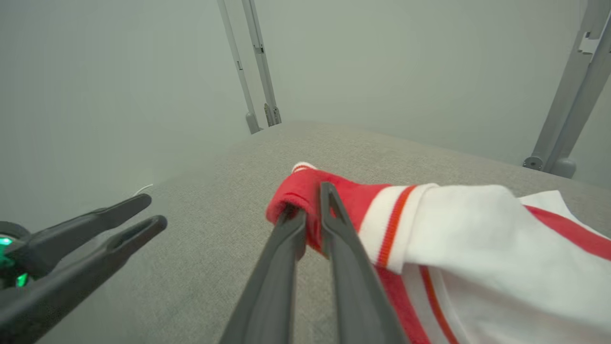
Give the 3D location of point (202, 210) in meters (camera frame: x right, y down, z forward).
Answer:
(-0.151, 0.058, 0.346)

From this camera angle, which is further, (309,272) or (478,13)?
(478,13)

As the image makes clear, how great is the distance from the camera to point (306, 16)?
794 millimetres

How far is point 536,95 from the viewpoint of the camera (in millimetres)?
486

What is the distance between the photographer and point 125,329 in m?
0.236

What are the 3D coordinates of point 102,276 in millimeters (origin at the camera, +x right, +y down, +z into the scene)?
(-108, 56, 122)

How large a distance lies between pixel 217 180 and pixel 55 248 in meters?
0.262

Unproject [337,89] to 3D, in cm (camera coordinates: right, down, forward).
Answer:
(12.0, -29.6, 85.1)

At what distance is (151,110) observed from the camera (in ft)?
2.591

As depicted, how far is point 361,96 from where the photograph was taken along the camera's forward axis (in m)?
0.797

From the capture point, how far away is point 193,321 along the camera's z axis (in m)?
0.222

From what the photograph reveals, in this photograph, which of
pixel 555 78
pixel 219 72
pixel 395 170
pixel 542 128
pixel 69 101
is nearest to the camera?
pixel 395 170

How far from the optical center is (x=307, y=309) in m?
0.206

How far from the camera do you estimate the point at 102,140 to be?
0.719 m

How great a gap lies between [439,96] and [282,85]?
0.650m

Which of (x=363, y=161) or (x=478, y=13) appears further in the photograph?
(x=478, y=13)

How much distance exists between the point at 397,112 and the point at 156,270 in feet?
2.354

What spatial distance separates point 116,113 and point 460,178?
0.920 m

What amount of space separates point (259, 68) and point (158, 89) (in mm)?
439

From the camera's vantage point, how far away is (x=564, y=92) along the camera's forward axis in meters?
0.453

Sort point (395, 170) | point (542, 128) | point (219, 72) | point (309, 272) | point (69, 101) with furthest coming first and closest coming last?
point (219, 72) → point (69, 101) → point (542, 128) → point (395, 170) → point (309, 272)

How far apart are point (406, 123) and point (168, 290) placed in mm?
721
